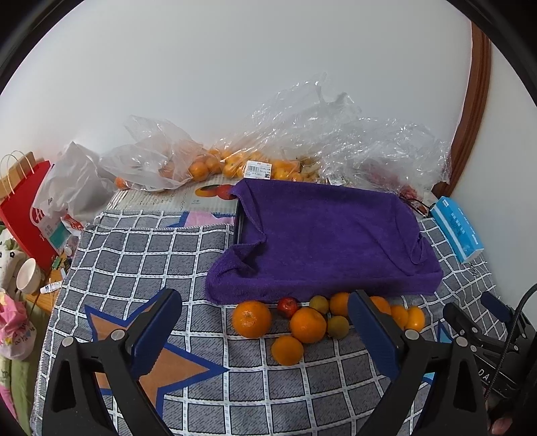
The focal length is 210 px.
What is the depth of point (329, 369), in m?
0.179
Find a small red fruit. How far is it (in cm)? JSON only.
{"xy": [288, 307], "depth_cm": 21.6}
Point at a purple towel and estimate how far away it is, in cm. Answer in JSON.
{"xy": [322, 235], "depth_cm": 31.6}
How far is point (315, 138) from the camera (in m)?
0.384
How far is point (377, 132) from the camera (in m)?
0.308
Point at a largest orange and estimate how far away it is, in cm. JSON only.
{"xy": [252, 319], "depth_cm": 19.3}
